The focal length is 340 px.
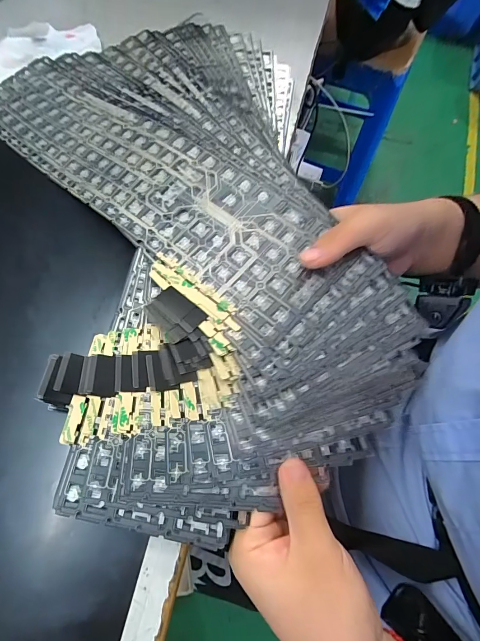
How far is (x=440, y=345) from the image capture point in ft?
1.087

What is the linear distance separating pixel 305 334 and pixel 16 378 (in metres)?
0.223

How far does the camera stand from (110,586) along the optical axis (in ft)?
0.646

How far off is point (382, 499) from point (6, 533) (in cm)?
32.1

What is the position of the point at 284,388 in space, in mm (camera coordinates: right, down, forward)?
(27, 49, 241)

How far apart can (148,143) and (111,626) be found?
0.377 metres

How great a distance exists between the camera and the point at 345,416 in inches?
9.54

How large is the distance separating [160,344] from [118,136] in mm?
226

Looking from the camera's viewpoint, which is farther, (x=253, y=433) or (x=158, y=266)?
(x=158, y=266)

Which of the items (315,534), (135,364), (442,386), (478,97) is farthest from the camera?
(478,97)

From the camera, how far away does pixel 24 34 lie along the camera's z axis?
0.385 m

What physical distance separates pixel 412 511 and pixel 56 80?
0.566 metres

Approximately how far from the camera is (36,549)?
196 mm

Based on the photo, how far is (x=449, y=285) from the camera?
348 mm

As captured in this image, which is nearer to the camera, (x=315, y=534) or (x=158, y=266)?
(x=315, y=534)

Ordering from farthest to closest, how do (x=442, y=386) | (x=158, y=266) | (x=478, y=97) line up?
(x=478, y=97)
(x=442, y=386)
(x=158, y=266)

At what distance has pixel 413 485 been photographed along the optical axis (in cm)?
32.3

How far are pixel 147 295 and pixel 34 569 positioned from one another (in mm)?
202

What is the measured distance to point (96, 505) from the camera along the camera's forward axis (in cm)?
18.9

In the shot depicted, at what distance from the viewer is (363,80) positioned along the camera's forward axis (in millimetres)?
1191

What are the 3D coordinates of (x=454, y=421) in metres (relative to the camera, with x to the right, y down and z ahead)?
(0.146, 0.075, 0.269)

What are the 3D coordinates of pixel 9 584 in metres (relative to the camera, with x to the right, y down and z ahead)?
(-0.149, 0.171, 0.186)
